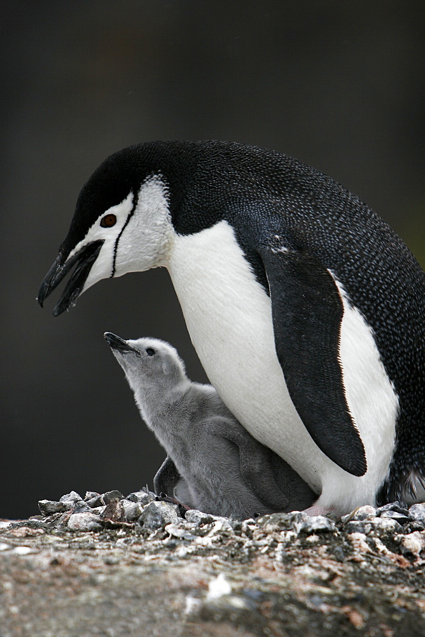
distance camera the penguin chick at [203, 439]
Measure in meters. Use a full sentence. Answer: The z-distance from the camera to the penguin chick at [203, 439] is 0.885 meters.
